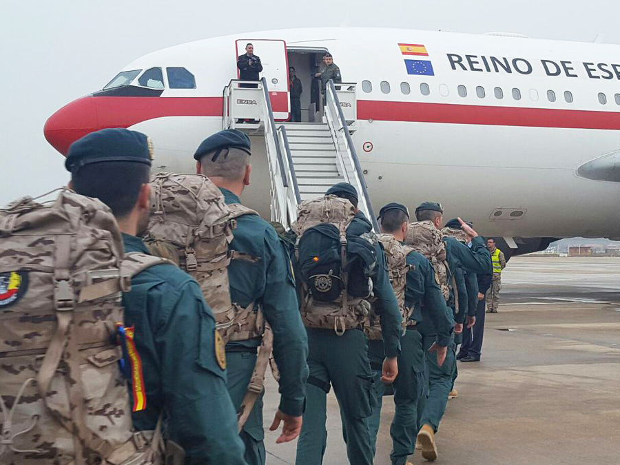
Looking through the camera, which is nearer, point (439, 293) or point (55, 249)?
point (55, 249)

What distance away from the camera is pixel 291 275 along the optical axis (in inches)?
123

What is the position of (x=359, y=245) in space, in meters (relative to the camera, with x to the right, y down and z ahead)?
(0.24, 0.06, 4.00)

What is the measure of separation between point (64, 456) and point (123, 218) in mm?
627

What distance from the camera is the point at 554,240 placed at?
1685 cm

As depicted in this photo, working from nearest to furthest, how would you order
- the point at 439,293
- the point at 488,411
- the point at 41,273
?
the point at 41,273, the point at 439,293, the point at 488,411

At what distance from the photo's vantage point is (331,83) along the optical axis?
12.3 metres

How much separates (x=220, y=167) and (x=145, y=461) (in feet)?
5.88

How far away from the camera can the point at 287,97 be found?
12222 mm

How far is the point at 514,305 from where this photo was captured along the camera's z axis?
1592 cm

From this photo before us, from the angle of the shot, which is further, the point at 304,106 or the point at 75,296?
the point at 304,106

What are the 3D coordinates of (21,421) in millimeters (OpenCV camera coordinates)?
(-558, 365, 1569)

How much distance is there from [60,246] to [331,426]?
4495 mm

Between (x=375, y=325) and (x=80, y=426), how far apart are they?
2987 mm

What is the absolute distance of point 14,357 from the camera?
1.57 metres

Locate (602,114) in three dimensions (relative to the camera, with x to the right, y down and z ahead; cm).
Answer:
(510, -206, 1452)

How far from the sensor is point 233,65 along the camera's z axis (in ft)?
41.4

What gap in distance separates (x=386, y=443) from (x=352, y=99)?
779 centimetres

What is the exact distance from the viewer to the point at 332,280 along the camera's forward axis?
403cm

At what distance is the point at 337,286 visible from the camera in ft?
13.2

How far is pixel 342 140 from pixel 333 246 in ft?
26.2

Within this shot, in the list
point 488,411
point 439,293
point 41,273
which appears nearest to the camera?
point 41,273

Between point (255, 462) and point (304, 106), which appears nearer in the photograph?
point (255, 462)
